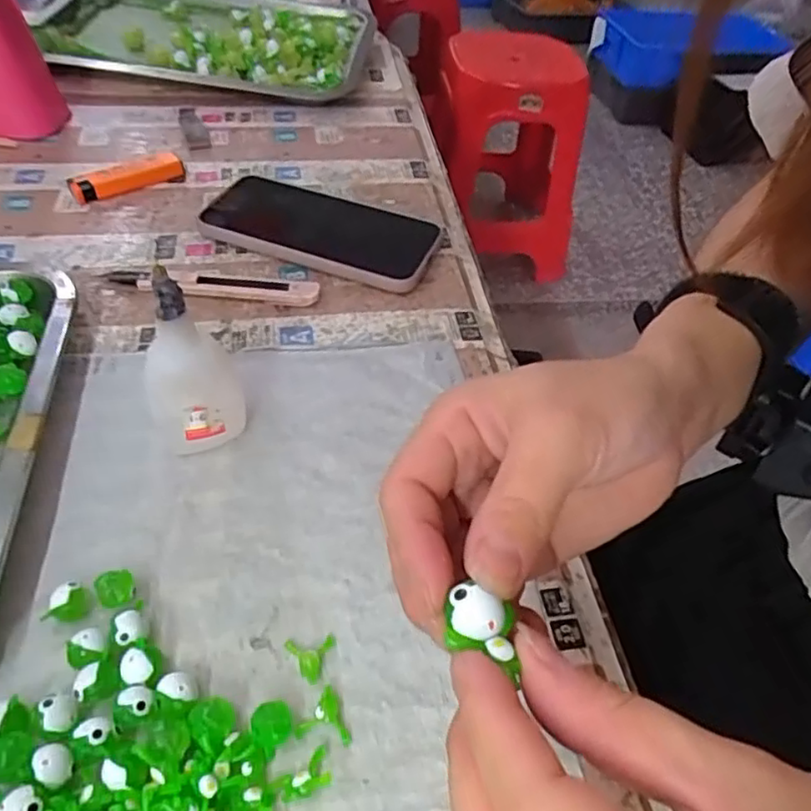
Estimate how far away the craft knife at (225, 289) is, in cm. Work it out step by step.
Edge pixels: (105, 279), (319, 295)
True size parallel to the image plane ≈ 13.5 cm
Size in the image = √((319 - 105)² + (295 - 279)²) = 215 px
Focal length ≈ 640 px
Distance = focal length × true size / size in the image = 640 × 13.5 / 215 = 40.2 cm
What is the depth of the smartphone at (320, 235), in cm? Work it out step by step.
Edge pixels: (203, 207), (427, 267)
True size parallel to the image plane ≈ 16.3 cm
Size in the image = √((427 - 203)² + (267 - 207)²) = 232 px
Distance = focal length × true size / size in the image = 640 × 16.3 / 232 = 45.0 cm
